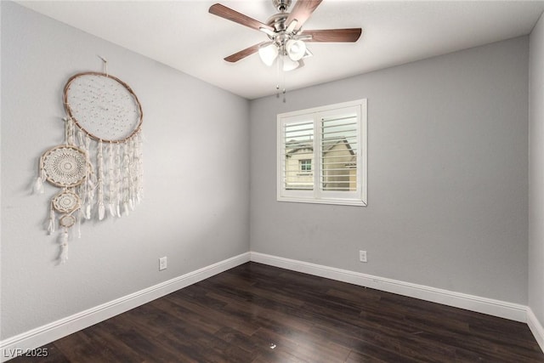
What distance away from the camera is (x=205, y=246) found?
10.4 feet

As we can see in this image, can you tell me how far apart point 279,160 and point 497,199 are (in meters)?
2.32

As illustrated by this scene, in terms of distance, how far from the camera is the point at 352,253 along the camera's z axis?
9.82ft

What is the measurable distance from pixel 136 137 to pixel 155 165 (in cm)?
33

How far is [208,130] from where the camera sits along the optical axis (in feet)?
10.6

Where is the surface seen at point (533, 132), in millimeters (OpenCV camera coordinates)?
(2065, -389, 2047)

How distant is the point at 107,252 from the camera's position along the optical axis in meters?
2.25

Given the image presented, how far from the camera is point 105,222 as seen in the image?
2240mm

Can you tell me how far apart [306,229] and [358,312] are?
47.3 inches

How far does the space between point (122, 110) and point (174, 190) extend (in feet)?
3.02

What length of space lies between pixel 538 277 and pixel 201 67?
136 inches

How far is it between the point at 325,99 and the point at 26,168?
9.46 ft

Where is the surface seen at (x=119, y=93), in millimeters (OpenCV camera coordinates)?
(-1369, -785, 2324)

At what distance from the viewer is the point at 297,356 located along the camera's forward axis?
1761 millimetres

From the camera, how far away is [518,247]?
218cm

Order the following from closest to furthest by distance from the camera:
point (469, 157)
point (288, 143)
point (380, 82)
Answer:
1. point (469, 157)
2. point (380, 82)
3. point (288, 143)

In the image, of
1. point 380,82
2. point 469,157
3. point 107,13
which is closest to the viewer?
point 107,13

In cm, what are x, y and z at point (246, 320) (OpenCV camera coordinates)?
(-21, 118, 221)

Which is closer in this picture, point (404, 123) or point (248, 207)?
point (404, 123)

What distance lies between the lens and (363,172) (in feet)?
9.52

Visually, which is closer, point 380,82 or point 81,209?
point 81,209

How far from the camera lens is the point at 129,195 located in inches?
93.9
